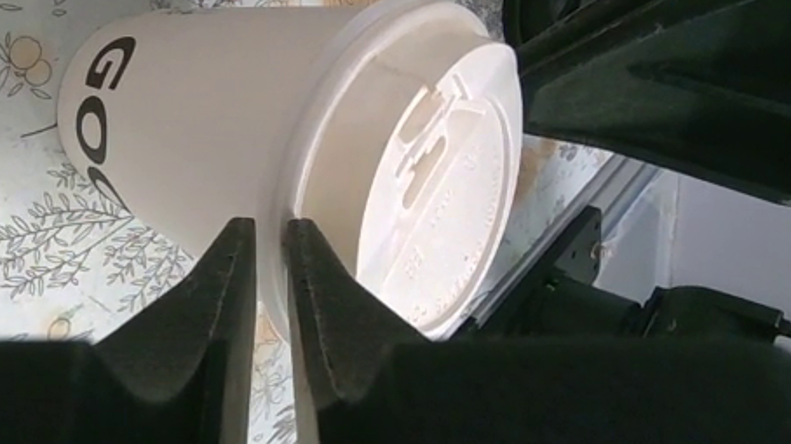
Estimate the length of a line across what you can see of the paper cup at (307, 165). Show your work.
True span: about 12.9 cm
Edges: (78, 168), (518, 163)
Span in the image = sqrt((518 - 78)^2 + (168 - 163)^2) = 440 px
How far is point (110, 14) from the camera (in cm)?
24.0
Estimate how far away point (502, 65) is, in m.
0.175
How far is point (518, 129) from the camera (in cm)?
19.2
